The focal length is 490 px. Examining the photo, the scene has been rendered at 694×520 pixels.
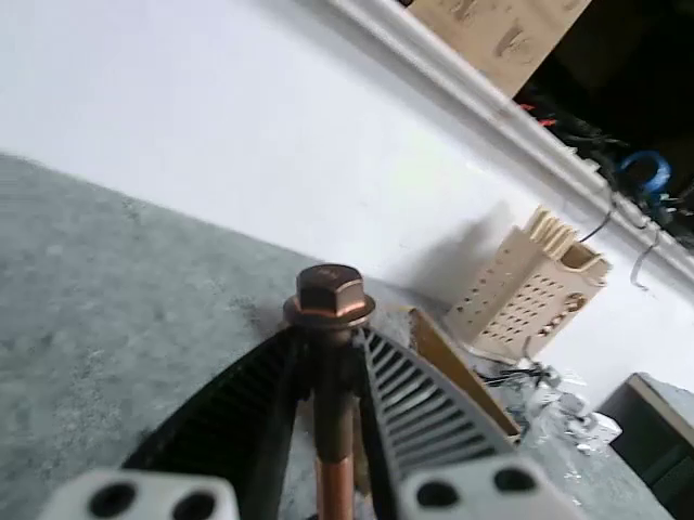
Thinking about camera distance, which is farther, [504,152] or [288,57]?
[504,152]

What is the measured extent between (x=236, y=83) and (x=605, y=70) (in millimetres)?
766

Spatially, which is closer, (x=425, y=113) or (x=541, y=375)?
(x=425, y=113)

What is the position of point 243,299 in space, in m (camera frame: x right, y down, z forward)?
(-0.088, 0.033, 0.415)

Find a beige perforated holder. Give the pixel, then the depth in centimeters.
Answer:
(530, 287), 61.1 centimeters

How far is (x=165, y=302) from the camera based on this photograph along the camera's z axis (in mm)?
352

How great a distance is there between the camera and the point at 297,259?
0.547 m

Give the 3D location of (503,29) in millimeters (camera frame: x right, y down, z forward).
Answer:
(173, -255, 542)

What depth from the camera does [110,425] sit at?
24.6cm

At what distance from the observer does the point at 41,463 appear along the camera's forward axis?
212 millimetres

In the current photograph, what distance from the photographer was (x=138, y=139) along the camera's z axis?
1.394 feet

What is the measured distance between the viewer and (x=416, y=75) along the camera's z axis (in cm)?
49.8

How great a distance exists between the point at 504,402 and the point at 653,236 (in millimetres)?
497

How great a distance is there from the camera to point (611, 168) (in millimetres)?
742

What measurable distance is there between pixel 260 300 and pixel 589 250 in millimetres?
456

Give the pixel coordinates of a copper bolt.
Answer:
(331,299)

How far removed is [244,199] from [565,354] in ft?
2.543

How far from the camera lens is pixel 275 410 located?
98 millimetres

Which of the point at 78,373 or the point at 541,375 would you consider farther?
the point at 541,375
